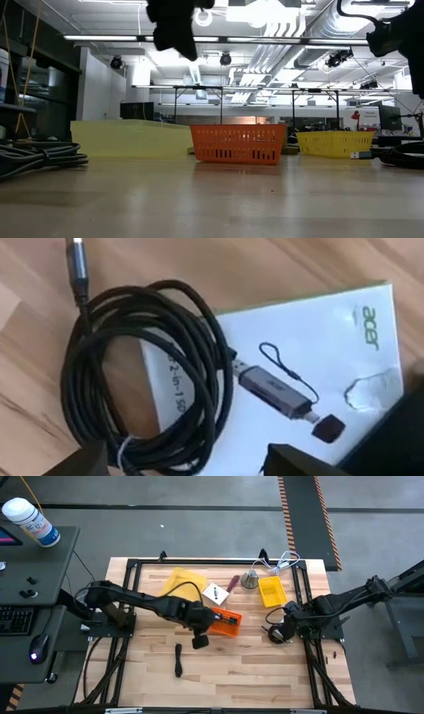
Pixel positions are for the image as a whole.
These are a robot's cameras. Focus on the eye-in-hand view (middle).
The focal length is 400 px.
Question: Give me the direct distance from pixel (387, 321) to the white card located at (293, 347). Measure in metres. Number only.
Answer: 0.042

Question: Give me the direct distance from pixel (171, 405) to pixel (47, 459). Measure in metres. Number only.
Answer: 0.083

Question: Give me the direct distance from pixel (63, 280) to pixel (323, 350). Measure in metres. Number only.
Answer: 0.135

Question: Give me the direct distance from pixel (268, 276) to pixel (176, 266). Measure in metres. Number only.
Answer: 0.047

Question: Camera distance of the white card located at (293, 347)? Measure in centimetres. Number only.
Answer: 19.8

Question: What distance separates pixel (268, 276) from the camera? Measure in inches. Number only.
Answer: 8.4

